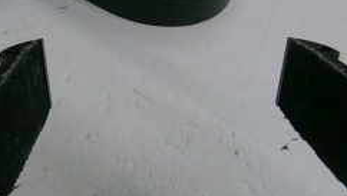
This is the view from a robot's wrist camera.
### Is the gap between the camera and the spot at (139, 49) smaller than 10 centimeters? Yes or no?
no

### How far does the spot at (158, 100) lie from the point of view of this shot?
approx. 19.8 centimeters

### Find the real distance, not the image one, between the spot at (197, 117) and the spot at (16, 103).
approx. 13.2 centimeters

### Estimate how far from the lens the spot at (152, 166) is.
approx. 17.2 centimeters

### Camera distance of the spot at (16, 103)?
approx. 7.9 centimeters

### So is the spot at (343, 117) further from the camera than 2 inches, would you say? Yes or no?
yes

